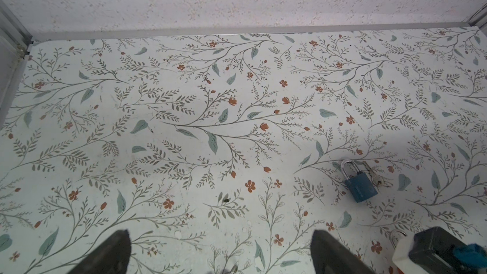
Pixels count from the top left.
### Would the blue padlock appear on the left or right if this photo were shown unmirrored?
Right

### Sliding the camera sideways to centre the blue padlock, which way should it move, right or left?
Right

